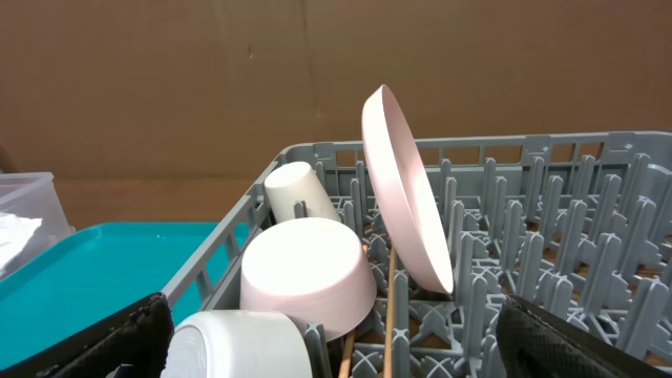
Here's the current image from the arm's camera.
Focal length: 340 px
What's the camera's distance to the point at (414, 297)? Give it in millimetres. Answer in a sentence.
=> From the viewpoint of this photo, the point at (414, 297) is 319mm away.
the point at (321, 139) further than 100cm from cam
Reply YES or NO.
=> NO
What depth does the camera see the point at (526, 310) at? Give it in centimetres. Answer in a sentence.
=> Seen from the camera, the point at (526, 310) lies at a depth of 8.2cm.
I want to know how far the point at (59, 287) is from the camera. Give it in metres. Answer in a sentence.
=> The point at (59, 287) sits 0.413m from the camera.
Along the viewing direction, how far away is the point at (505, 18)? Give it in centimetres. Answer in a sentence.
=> Measured from the camera, the point at (505, 18) is 48.4cm away.
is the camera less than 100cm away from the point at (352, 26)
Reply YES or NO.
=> YES
